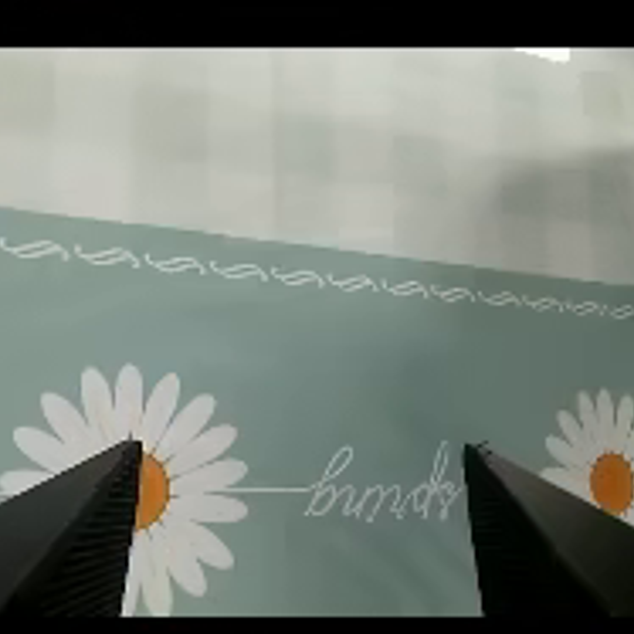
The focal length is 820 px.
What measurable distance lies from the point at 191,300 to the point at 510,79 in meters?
0.28

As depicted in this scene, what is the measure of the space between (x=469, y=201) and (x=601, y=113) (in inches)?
5.68

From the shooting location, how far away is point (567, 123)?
56.2cm

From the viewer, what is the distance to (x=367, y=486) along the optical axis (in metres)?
0.44

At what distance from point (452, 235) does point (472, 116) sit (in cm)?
8.4

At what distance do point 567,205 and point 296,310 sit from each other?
21.9 cm

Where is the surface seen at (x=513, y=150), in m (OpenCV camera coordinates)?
(0.128, -0.108, 0.535)

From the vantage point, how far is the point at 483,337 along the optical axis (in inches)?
19.51

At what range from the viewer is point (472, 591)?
18.03 inches

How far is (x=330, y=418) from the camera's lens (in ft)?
1.44

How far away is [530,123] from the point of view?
1.793 ft

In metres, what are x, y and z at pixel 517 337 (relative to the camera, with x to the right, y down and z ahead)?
(0.124, 0.013, 0.508)

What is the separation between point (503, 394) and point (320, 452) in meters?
0.13

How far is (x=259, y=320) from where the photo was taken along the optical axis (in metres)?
0.43

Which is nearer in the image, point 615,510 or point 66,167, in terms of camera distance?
point 66,167

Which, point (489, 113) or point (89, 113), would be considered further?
point (489, 113)

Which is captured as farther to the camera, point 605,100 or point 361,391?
point 605,100

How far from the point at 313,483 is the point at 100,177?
191 mm

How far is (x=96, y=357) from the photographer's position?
0.39m

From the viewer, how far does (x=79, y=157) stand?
0.41 meters

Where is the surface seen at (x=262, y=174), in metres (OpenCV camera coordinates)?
(-0.030, -0.078, 0.450)
